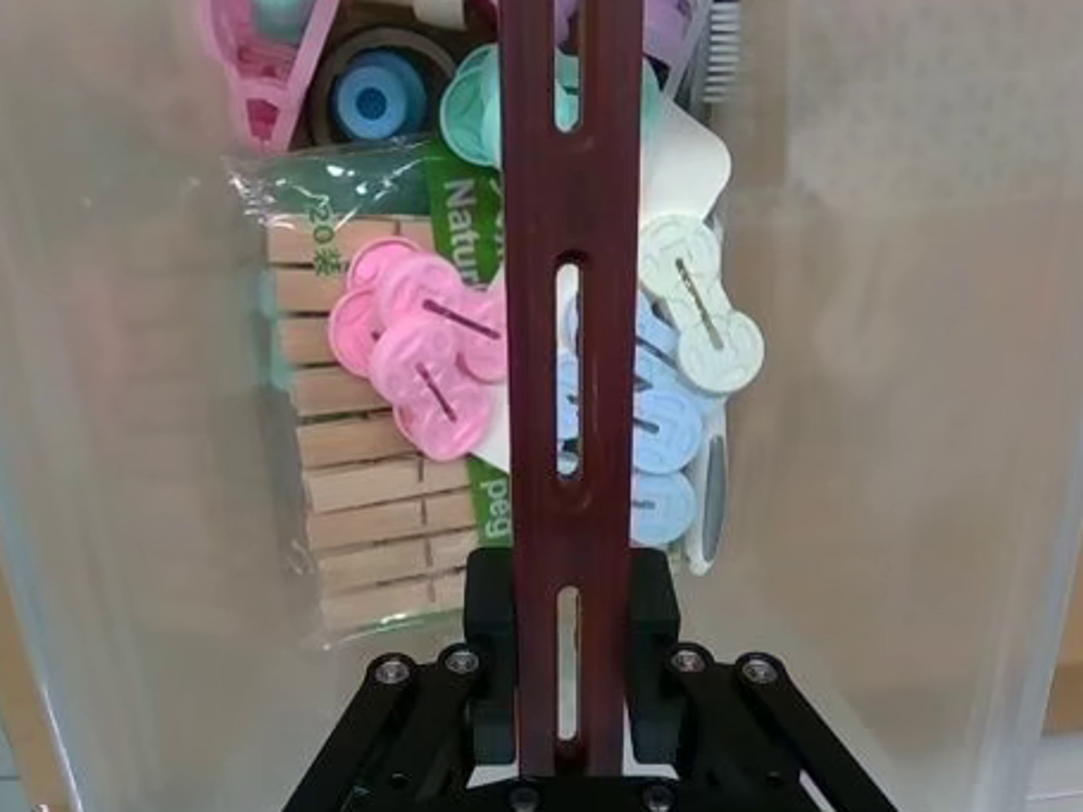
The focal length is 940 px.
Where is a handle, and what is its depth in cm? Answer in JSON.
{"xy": [572, 194], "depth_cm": 14.0}
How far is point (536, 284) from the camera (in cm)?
14.3
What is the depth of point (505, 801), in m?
0.122
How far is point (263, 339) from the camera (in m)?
0.286
